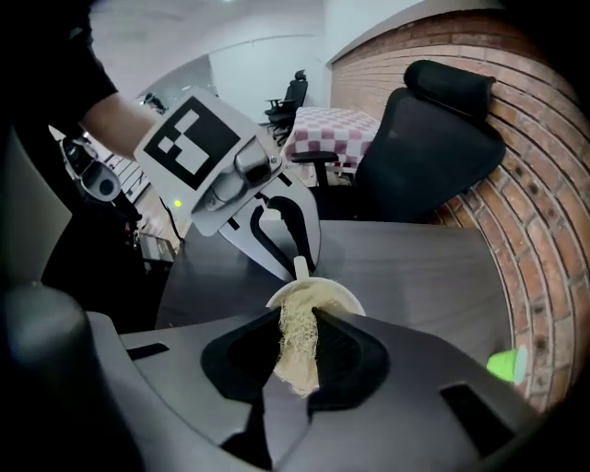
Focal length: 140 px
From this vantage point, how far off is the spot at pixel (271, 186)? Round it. 13 cm from the camera.
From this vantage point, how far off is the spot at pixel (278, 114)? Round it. 221 cm from the camera.
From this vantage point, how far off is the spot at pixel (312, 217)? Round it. 15 cm from the camera.
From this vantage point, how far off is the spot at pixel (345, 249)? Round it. 24 cm from the camera.
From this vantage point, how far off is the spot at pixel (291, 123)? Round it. 224 cm from the camera.
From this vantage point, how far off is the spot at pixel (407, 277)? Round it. 20 cm from the camera.
